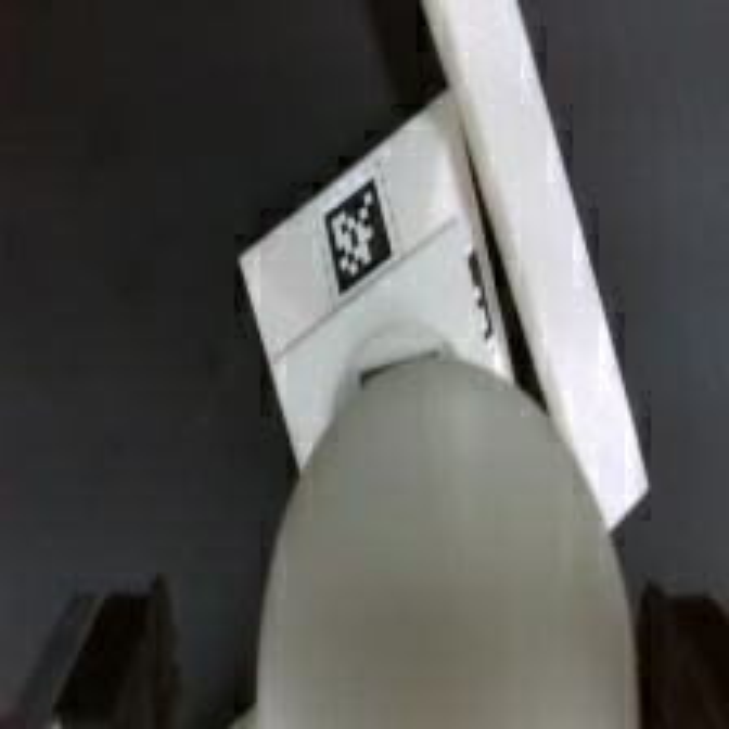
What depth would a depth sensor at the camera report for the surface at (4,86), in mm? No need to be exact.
189

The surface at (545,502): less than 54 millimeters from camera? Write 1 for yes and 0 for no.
0

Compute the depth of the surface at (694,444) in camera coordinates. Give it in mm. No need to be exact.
226

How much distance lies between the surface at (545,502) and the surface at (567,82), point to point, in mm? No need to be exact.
140

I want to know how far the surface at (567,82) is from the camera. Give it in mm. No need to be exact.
202

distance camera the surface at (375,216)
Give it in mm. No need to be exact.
196

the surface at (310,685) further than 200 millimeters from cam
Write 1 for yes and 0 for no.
0

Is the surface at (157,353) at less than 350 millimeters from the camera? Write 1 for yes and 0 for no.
1

